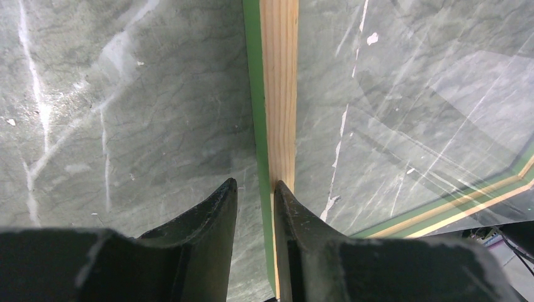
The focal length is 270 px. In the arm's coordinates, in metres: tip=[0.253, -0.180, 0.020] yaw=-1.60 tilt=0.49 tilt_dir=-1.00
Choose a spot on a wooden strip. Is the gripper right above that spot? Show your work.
Wooden strip: pixel (284, 58)
Where the gripper would land: (245, 167)
Gap right in the picture ≈ 0.015 m
Gap up in the picture ≈ 0.066 m
Picture right, in the arm's axes = (cos(yaw), sin(yaw)) = (cos(-1.60), sin(-1.60)) = (-0.029, -1.000)
Picture up, in the arm's axes = (-sin(yaw), cos(yaw)) = (1.000, -0.029)
Move = gap right × picture right + gap up × picture up = 0.015 × (-0.029, -1.000) + 0.066 × (1.000, -0.029) = (0.066, -0.017) m
Goal = tip + move = (0.253, -0.180) + (0.066, -0.017) = (0.319, -0.197) m
Length of the move = √(0.066² + (-0.017)²) = 0.068 m
Lined up (within 0.02 m)? 0.068 ≥ 0.02, so no
